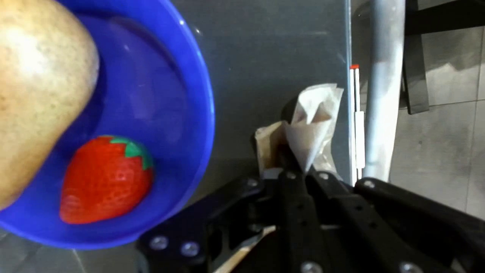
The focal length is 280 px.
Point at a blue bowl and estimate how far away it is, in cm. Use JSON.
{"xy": [207, 113], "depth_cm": 12.4}
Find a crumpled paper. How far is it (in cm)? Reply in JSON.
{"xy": [314, 125], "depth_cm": 13.6}
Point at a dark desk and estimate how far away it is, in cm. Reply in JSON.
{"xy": [246, 45], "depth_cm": 15.6}
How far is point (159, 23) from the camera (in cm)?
13.2
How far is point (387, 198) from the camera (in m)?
0.112
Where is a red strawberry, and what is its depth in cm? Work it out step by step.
Pixel: (107, 181)
Edges: (102, 220), (114, 136)
Size in pixels = √((114 - 102)² + (220 - 136)²) = 85 px
Actual size ≈ 4.2 cm
Distance = focal length × actual size / size in pixels = 280 × 4.2 / 85 = 13.8 cm
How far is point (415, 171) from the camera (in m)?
1.110
